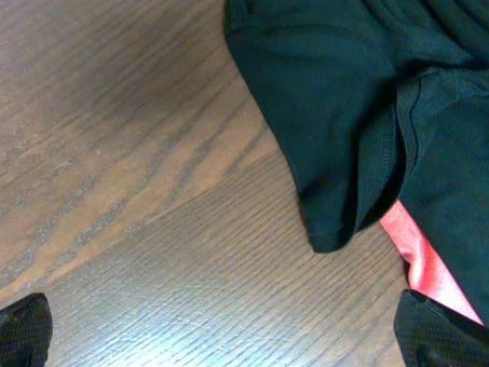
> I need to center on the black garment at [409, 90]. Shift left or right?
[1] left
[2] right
2
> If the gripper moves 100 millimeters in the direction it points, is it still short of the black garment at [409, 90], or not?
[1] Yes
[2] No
1
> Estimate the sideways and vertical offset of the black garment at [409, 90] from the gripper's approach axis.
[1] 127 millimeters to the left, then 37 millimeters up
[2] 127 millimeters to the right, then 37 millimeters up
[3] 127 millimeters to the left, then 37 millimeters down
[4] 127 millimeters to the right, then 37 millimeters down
2
